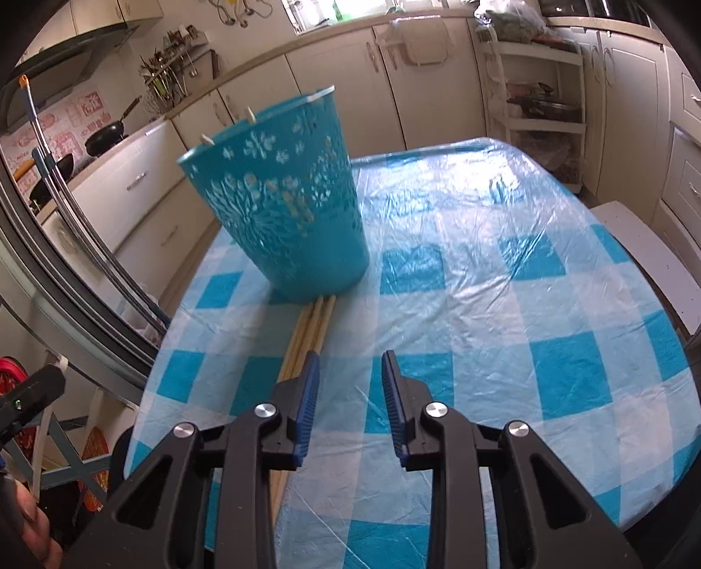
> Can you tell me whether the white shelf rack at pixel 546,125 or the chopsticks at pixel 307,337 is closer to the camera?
The chopsticks
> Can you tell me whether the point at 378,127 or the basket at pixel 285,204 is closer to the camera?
The basket at pixel 285,204
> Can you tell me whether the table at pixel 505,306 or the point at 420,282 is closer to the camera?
The table at pixel 505,306
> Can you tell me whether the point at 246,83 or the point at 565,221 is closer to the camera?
The point at 565,221
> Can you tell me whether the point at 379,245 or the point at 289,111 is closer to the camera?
The point at 289,111
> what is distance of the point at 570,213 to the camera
~8.3 inches
